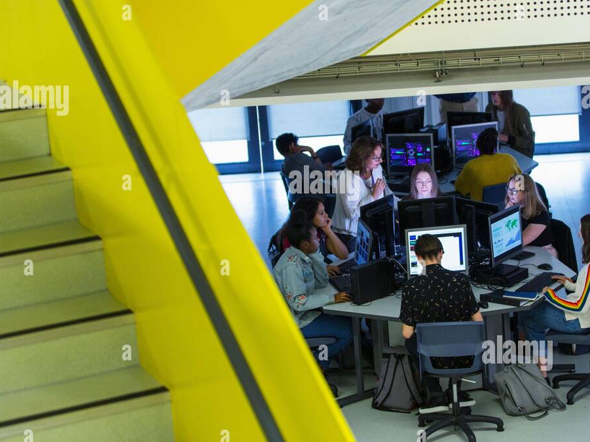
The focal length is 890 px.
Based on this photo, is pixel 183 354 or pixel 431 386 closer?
pixel 183 354

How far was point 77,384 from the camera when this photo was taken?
270 centimetres

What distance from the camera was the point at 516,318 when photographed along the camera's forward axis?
721cm

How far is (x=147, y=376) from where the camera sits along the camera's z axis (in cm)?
272

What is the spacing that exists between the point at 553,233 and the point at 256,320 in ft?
20.1

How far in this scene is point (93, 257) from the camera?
2984 millimetres

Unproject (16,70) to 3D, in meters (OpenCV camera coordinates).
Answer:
(-1.13, -0.61, 3.64)

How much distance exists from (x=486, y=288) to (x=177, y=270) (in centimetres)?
488

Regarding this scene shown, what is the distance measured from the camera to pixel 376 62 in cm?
625

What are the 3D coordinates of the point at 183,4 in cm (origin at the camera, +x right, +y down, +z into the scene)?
(-42, -83, 339)

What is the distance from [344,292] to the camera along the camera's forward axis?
22.2 ft

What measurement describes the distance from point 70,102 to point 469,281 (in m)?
3.75

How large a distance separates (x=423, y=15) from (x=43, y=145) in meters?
2.62

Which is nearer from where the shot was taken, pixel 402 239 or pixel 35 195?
pixel 35 195

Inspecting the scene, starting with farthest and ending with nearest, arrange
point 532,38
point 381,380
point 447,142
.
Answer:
point 447,142, point 381,380, point 532,38

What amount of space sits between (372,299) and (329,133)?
8.64 meters

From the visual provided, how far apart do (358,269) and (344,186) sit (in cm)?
187

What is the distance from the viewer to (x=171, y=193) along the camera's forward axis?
235 cm

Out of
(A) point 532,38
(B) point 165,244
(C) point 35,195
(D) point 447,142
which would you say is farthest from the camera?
(D) point 447,142

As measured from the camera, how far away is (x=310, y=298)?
21.8 ft

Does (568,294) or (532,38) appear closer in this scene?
(532,38)

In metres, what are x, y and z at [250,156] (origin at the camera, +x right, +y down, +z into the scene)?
(-0.76, -1.10, 15.20)

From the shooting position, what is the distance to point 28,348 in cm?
268
